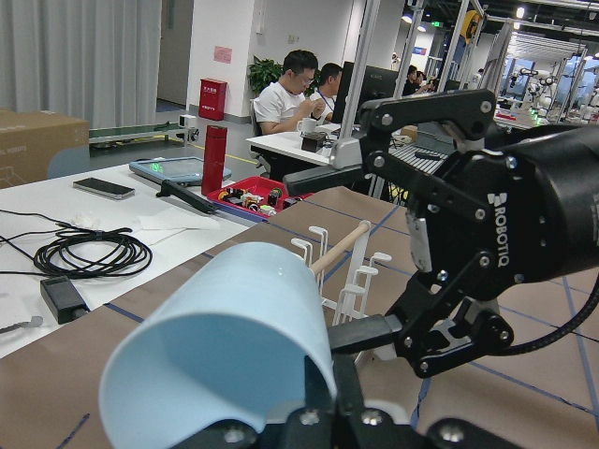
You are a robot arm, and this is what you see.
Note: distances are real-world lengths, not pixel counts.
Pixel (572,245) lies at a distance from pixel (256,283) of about 5.6 inches.
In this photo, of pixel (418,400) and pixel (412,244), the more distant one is pixel (418,400).
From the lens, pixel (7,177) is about 100.8 inches away.
